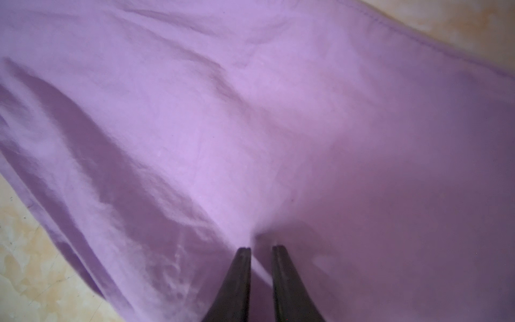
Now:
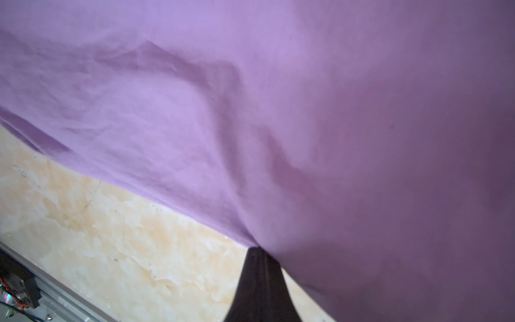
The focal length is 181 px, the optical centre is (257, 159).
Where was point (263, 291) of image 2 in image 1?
on the gripper
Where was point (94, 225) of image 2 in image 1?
[58, 301]
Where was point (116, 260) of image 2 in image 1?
out of view
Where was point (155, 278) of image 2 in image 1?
out of view
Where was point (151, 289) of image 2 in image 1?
out of view
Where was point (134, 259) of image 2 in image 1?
out of view
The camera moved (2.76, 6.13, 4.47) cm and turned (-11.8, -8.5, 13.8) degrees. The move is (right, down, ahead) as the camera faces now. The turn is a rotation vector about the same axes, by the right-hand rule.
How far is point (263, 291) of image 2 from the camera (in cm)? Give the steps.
Match in image 1: it moves with the camera, so can't triangulate
Depth by eye ≈ 6.7 cm
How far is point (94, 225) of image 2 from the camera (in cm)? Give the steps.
Match in image 1: (58, 301)
Lens distortion: small, but non-square pixels can throw off triangulation
Depth by eye ≈ 16.7 cm
